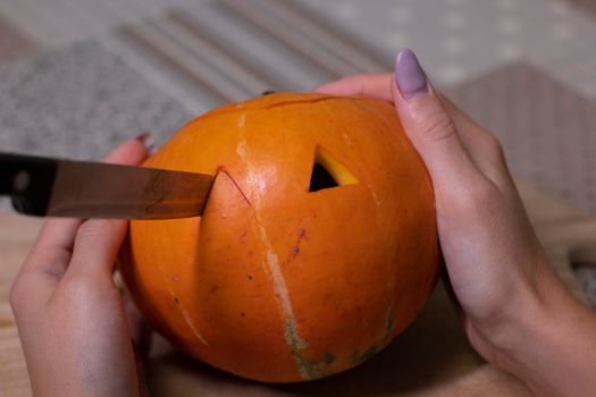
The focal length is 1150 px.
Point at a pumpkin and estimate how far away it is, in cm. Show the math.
Position in the image: (291, 237)
Edge pixels: (161, 332), (413, 149)
Size in pixels = sqrt((413 - 161)^2 + (332 - 149)^2) = 311 px
Real size ≈ 15.0 cm
Depth = focal length * real size / size in pixels = 1150 * 15.0 / 311 = 55.5 cm
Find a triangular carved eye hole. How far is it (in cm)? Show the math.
Position in the image: (328, 172)
Edge pixels: (313, 165), (357, 183)
Size in pixels = sqrt((357 - 313)^2 + (183 - 165)^2) = 48 px
Real size ≈ 2.3 cm
Depth = focal length * real size / size in pixels = 1150 * 2.3 / 48 = 55.1 cm
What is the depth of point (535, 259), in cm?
59.3
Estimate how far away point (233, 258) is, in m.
0.54
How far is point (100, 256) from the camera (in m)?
0.58
